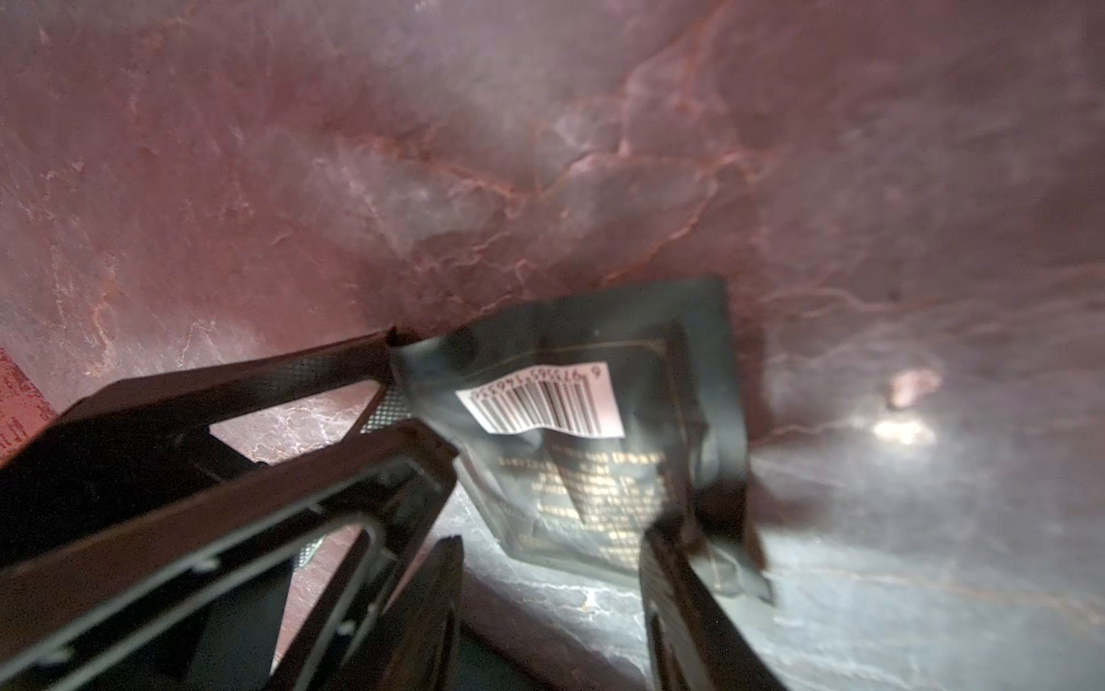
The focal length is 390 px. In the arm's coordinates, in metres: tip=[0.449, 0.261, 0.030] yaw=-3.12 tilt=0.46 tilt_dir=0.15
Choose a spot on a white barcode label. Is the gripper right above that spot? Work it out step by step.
White barcode label: pixel (547, 401)
Going straight down, the gripper lands at: (572, 509)
Offset right in the picture ≈ -0.007 m
Offset up in the picture ≈ 0.034 m
Picture right, in the arm's axes = (cos(yaw), sin(yaw)) = (cos(-3.12), sin(-3.12)) = (-1.000, -0.022)
Picture up, in the arm's axes = (-sin(yaw), cos(yaw)) = (0.022, -1.000)
Move = offset right * picture right + offset up * picture up = -0.007 * (-1.000, -0.022) + 0.034 * (0.022, -1.000) = (0.008, -0.034) m
Goal = tip + move = (0.449, 0.261) + (0.008, -0.034) = (0.457, 0.227) m
Distance to move = sqrt(0.008^2 + (-0.034)^2) = 0.035 m
Lined up (within 0.02 m)? 0.035 >= 0.02, so no
